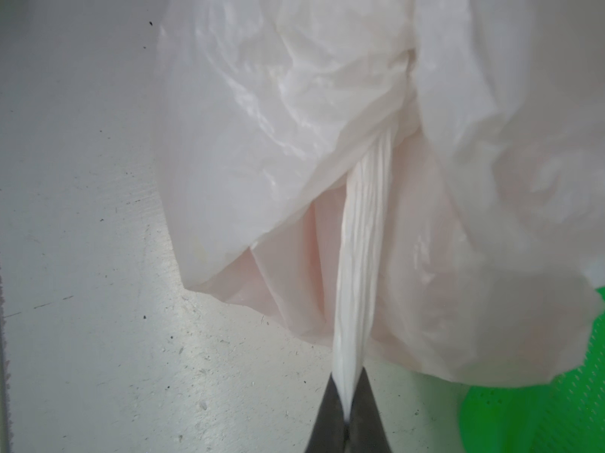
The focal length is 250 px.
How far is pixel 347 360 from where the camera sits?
0.238ft

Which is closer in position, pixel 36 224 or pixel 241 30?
pixel 241 30

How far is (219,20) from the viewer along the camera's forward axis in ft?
0.247

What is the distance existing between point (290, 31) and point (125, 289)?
0.223 meters

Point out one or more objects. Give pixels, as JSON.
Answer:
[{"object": "pleated strip", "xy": [362, 255]}]

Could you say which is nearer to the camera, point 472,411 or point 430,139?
point 430,139

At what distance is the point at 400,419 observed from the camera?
188 mm

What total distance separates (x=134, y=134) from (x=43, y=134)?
0.236 ft

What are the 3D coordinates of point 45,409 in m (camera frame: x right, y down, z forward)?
(-0.175, 0.118, 0.193)

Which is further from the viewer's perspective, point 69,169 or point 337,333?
point 69,169

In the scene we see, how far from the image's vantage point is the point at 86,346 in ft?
0.671

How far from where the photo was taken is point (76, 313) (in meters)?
0.211

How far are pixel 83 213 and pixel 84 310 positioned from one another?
0.075 metres

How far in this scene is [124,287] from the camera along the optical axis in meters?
0.217

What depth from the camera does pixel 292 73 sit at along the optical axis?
0.066 metres

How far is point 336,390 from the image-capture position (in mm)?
73

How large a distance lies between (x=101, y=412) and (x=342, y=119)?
248mm

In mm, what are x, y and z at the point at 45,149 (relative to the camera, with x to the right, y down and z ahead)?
(-219, -61, 250)
